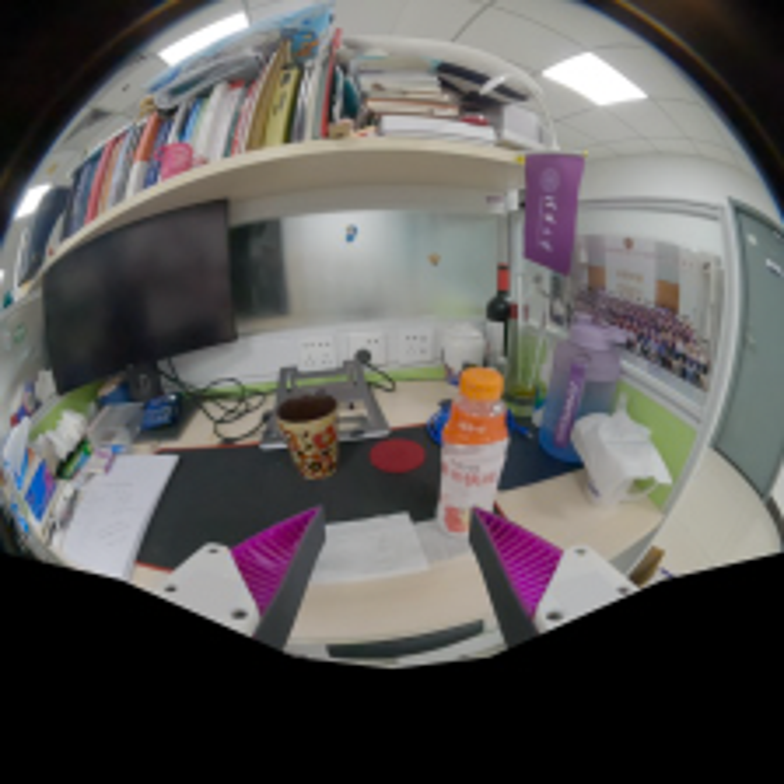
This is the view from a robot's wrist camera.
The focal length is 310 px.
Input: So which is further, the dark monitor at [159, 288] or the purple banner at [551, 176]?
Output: The dark monitor
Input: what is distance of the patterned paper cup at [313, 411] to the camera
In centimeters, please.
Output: About 45.4 centimeters
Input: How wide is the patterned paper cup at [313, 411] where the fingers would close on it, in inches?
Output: About 2.8 inches
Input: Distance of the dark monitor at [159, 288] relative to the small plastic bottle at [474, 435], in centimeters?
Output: About 65.3 centimeters
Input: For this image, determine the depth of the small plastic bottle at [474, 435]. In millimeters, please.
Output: About 251 millimeters
